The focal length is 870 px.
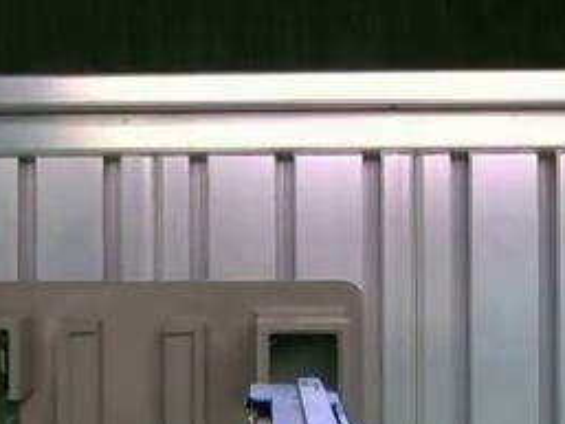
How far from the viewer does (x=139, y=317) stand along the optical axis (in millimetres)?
387

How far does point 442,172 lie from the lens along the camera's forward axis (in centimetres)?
39.9

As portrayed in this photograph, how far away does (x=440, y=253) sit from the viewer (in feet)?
1.309

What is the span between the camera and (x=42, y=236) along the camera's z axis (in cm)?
39.7

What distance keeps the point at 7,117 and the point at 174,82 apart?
0.258 ft

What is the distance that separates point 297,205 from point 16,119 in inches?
5.32

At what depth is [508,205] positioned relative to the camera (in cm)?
39.9

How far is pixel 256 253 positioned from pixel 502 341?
11.9 centimetres

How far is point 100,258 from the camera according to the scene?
39.6 cm

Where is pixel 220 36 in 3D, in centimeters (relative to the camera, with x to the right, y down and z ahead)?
(-8.6, -24.5, 121.4)

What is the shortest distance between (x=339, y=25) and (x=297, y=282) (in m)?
0.876

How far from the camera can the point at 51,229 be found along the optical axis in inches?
15.62

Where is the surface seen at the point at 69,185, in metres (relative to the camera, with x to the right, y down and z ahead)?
(-0.098, -0.012, 0.397)

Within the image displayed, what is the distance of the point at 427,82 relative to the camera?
0.398m

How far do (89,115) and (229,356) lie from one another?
127 mm

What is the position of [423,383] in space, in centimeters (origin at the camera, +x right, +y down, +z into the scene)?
(6.4, 7.8, 39.8)

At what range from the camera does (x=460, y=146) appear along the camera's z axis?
1.309 ft

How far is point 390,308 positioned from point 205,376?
0.089 meters
